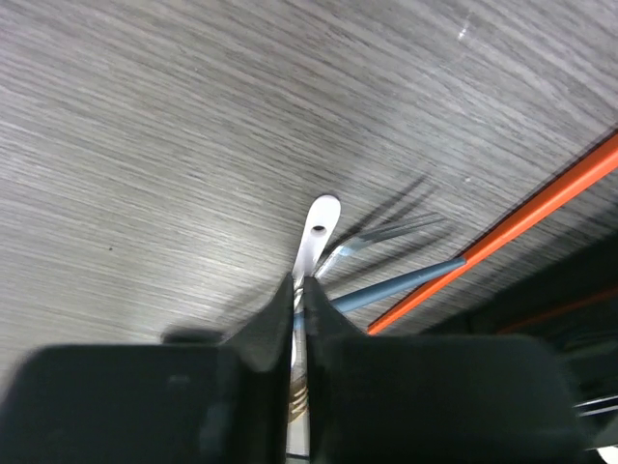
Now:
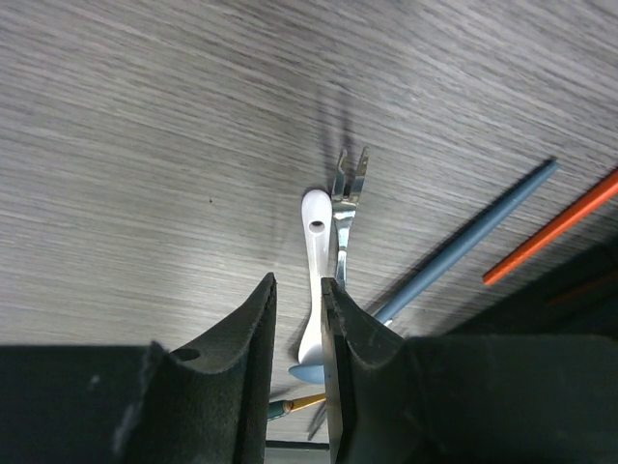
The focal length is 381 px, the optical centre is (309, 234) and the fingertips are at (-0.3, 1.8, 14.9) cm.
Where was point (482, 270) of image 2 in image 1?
[365, 321]
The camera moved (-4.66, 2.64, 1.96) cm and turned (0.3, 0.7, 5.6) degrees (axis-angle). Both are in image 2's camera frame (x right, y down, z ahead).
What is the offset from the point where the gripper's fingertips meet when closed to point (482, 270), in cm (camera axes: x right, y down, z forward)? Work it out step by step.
In image 1: (365, 321)
Lens distortion: small
With the camera's turn undone = (365, 321) rotated by (-0.3, -0.7, -5.6) degrees = (369, 317)
Disparity in x = 369 - 482 = -113 px
Pixels from centre = 369 - 309 = 60 px
Depth = (focal length * move right - pixels from centre * move ahead) / disparity = (381 * (-4.66) - 60 * 1.96) / (-113) = (-1775.46 - 117.6) / (-113) = -1893.06 / (-113) = 16.8 cm
Right of the camera = (x - centre x) * depth / focal length = (482 - 309) * 16.8 / 381 = 7.6 cm
Down from the camera = (y - centre y) * depth / focal length = (270 - 234) * 16.8 / 381 = 1.6 cm
From the fingertips = (right, down, depth) - fingertips = (7.6, 1.6, 16.8) - (-0.3, 1.8, 14.9) = (7.9, -0.2, 1.9) cm
Between the fingers? no
